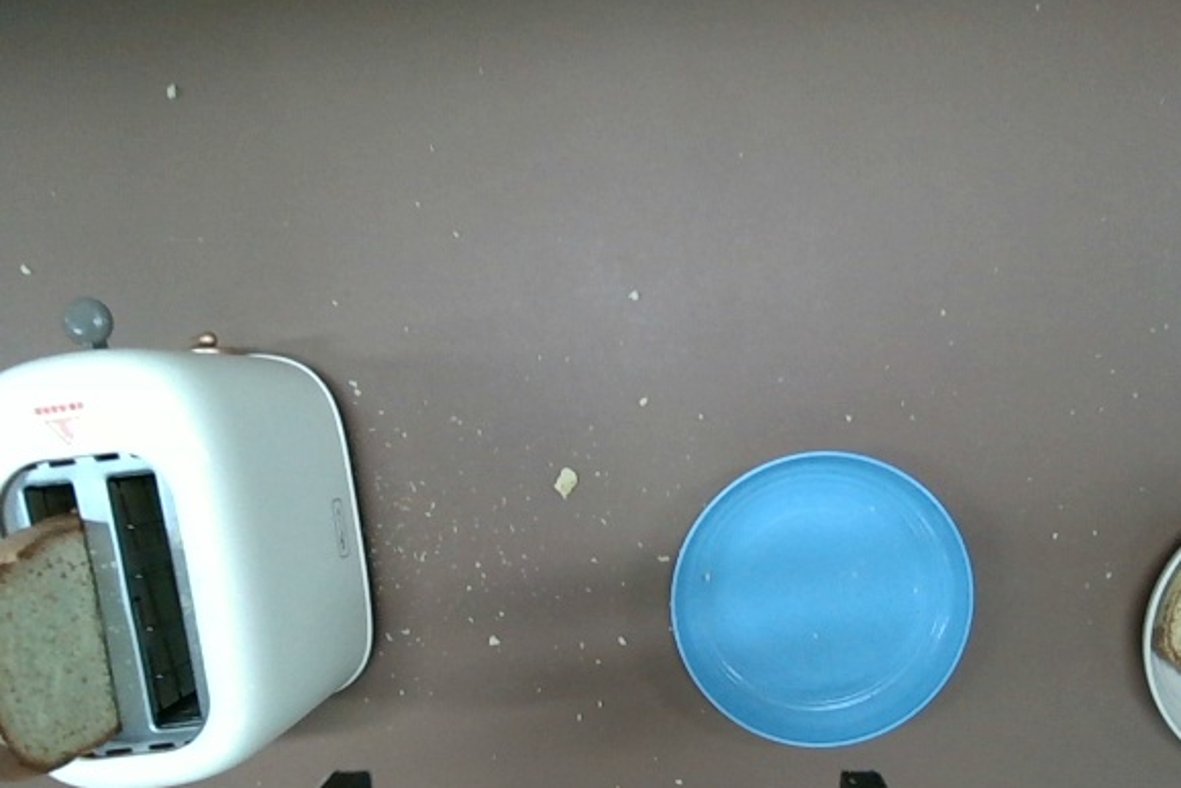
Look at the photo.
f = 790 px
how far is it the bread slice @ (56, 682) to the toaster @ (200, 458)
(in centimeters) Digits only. 11.9
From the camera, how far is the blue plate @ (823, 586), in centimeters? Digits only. 53.7
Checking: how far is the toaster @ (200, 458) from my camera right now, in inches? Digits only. 14.9
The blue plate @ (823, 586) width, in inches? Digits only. 7.8
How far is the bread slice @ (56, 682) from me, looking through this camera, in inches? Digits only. 14.1
